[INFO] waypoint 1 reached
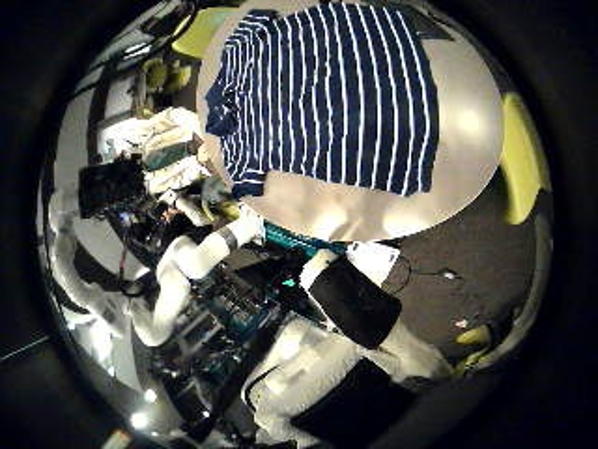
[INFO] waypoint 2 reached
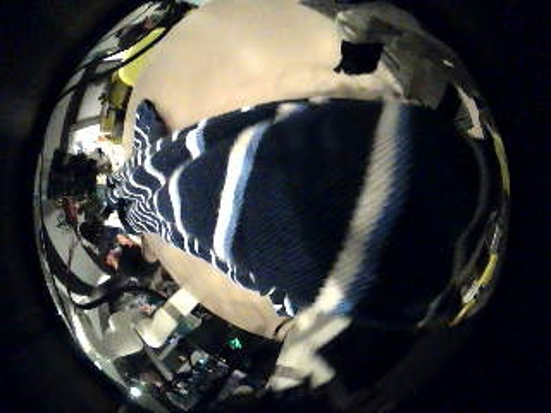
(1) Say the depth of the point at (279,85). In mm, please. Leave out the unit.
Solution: 86
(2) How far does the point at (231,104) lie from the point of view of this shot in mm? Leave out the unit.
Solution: 105
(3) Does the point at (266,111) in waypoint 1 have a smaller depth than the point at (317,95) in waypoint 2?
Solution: no
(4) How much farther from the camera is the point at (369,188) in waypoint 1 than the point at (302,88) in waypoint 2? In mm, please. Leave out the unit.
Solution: 150
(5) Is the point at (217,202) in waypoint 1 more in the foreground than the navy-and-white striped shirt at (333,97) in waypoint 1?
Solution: no
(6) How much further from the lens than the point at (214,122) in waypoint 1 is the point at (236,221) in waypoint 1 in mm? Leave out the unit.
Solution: 163
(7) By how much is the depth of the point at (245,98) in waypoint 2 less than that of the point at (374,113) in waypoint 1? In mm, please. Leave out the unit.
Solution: 69
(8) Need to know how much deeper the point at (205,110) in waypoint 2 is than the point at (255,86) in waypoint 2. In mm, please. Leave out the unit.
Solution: 23
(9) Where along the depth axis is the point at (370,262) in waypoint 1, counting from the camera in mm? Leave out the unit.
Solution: 357
